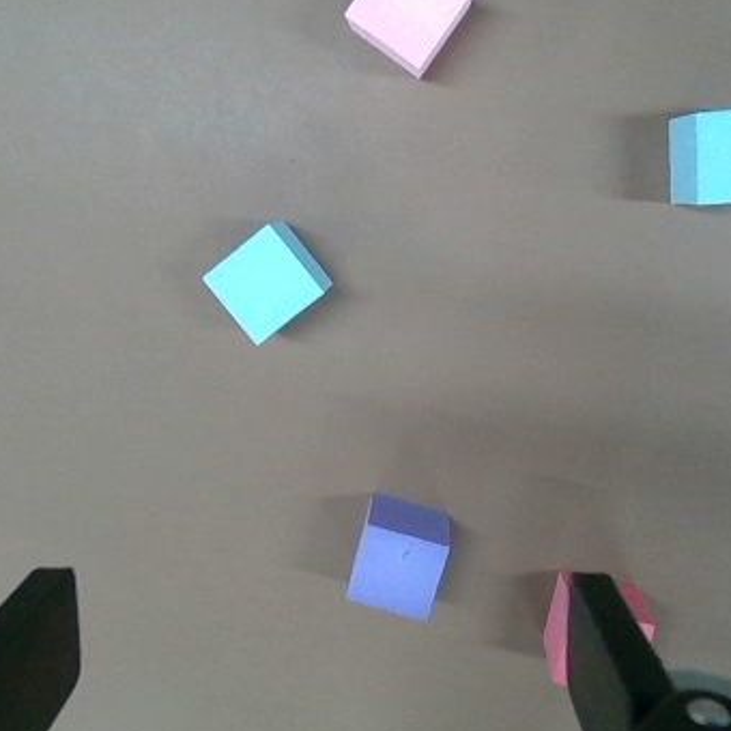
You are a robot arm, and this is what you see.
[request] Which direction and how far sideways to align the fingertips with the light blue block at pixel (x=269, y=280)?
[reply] left: 2.4 in
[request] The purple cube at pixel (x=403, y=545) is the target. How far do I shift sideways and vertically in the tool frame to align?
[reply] right: 1.2 in and down: 5.6 in
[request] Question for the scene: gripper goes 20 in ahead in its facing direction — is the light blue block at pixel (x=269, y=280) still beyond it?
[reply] nope
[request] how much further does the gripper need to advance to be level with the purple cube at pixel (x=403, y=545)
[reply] 16.2 in
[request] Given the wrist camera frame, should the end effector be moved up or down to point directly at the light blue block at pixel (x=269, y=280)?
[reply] up
